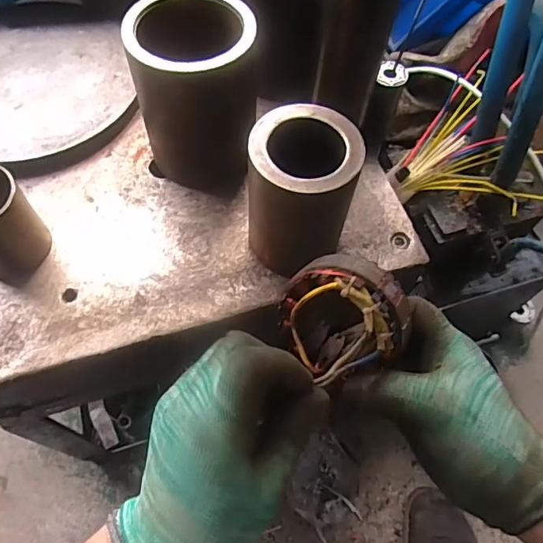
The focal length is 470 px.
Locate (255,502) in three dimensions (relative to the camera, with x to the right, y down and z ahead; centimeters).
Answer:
(-0.8, 11.9, 24.4)

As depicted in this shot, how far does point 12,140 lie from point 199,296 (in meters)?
0.268

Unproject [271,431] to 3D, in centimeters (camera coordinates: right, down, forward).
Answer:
(0.0, 8.7, 25.7)

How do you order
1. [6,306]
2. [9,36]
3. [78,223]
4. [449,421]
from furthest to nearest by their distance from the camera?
[9,36] → [78,223] → [6,306] → [449,421]

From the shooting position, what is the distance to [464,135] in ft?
1.912

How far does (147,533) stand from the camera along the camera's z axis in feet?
0.843

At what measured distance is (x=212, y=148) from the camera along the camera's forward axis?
455 mm

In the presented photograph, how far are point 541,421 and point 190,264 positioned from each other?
73.8cm

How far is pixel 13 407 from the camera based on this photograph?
45.5 centimetres

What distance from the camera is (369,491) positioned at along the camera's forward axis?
0.773 meters

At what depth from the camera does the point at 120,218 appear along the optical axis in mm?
475

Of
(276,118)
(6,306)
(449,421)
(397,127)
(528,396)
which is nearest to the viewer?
(449,421)

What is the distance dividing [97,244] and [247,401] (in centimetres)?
28.9

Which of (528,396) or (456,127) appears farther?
(528,396)

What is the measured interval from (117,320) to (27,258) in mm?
105

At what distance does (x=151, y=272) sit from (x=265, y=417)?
239 mm

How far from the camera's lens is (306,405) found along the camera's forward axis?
269mm

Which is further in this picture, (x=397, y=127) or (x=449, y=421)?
(x=397, y=127)

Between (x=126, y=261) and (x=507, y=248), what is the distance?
441 millimetres

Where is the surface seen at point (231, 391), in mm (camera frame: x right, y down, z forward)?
(-20, 60, 237)

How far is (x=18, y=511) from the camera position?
0.732 m

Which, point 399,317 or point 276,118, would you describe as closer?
point 399,317

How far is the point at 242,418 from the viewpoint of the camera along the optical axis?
0.783ft
